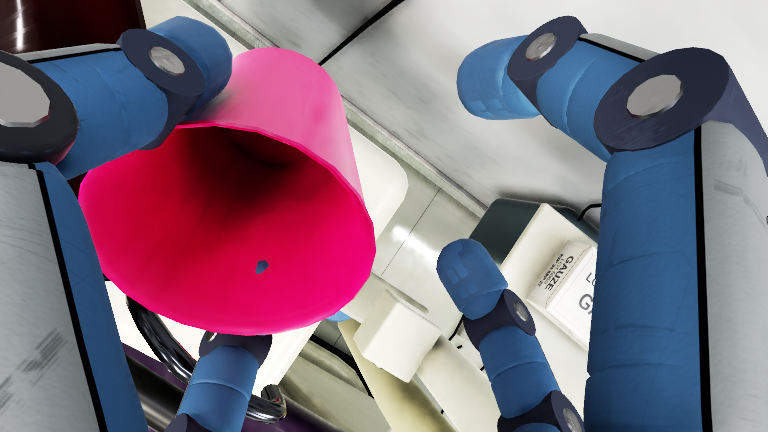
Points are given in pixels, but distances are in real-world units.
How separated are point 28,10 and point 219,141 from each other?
221 mm

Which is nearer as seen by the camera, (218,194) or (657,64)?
(657,64)

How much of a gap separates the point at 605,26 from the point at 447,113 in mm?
378

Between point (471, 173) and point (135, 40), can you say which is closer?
point (135, 40)

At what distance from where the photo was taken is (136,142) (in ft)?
0.264

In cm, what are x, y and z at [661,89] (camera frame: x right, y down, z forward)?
(3.8, -1.7, 6.5)

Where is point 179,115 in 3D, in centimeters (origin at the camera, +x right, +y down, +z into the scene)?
(-3.9, -1.9, 9.1)

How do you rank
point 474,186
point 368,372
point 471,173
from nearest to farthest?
point 368,372 < point 471,173 < point 474,186

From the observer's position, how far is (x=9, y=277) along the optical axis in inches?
1.81

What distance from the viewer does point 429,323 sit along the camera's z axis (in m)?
0.444

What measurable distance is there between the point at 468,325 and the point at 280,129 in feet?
0.280

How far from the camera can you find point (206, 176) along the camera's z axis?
0.163 meters

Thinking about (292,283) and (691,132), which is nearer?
(691,132)

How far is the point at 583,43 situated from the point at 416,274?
1152 millimetres

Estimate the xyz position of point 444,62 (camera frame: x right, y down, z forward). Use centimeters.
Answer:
(7.1, -17.9, 55.6)

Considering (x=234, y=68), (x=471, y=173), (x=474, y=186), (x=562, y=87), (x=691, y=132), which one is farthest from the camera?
(x=474, y=186)

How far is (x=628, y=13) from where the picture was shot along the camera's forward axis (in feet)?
1.029

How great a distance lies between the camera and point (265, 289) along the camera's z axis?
0.478 feet

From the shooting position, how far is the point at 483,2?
402 mm

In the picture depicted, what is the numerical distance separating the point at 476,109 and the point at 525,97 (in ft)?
0.052

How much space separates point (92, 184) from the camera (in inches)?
4.16

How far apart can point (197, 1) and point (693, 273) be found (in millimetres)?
1140

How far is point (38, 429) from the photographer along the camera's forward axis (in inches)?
1.60
